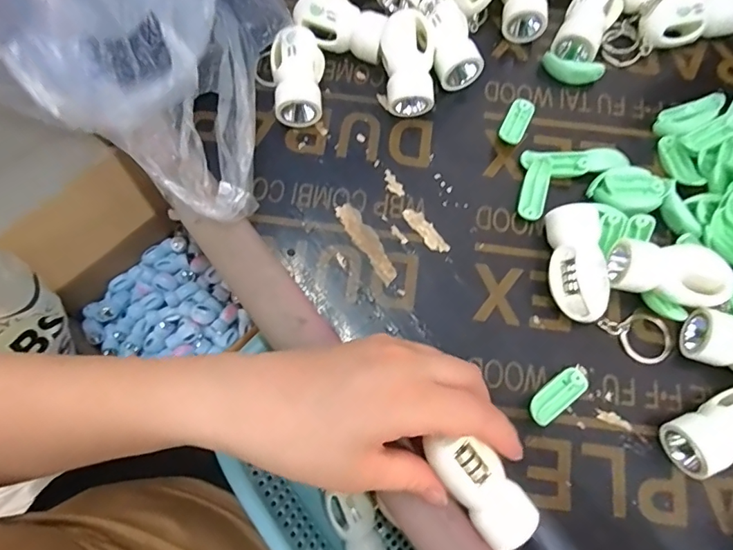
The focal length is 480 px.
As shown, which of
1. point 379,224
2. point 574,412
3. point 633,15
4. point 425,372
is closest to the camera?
point 425,372

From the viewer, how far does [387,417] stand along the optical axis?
8.08 inches

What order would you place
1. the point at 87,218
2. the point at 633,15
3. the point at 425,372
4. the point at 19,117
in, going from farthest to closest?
1. the point at 19,117
2. the point at 87,218
3. the point at 633,15
4. the point at 425,372

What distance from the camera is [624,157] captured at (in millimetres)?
310

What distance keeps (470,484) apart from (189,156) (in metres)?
0.241

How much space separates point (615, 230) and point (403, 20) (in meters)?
0.190

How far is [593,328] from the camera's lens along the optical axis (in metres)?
0.288

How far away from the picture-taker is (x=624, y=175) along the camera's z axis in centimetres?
30.3

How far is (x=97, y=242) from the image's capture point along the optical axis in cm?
87.0

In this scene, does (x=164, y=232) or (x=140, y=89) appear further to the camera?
(x=164, y=232)

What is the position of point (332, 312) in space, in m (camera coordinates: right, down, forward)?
(-0.021, 0.023, 0.289)

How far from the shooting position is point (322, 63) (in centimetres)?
32.3

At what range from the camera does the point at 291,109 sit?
1.012ft

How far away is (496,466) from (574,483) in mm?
55

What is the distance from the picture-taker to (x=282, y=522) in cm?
33.0

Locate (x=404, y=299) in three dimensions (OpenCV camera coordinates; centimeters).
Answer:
(2.3, 1.5, 29.1)

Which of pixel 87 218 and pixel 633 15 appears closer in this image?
pixel 633 15

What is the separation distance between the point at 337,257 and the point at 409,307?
5.5 centimetres

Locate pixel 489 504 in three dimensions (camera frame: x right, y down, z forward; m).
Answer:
(0.060, 0.112, 0.232)

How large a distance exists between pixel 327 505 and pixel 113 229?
28.62 inches

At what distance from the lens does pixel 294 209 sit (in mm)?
307

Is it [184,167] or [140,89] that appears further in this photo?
[184,167]

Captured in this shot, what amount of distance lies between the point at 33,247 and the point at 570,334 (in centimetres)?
89.8
